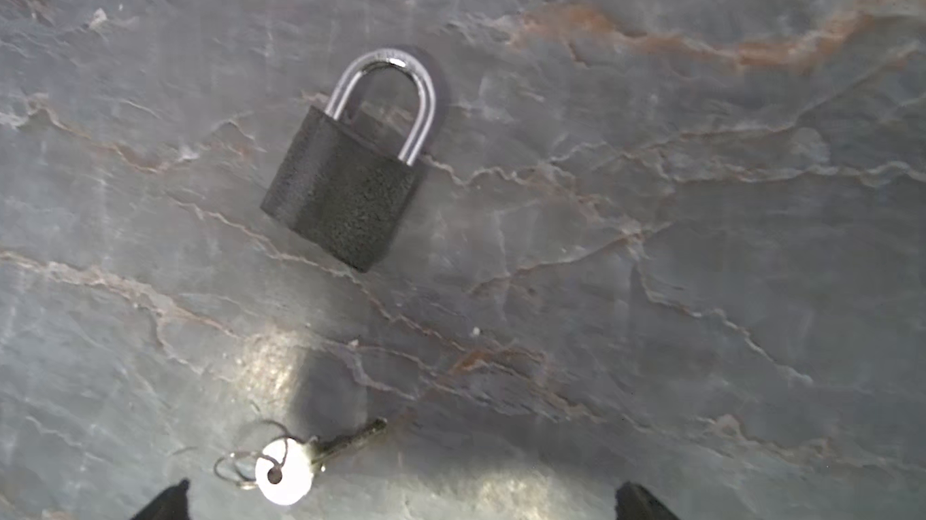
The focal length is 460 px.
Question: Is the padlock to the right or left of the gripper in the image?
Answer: Left.

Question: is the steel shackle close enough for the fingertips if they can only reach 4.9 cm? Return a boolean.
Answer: False

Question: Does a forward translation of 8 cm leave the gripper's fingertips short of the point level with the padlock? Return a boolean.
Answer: False

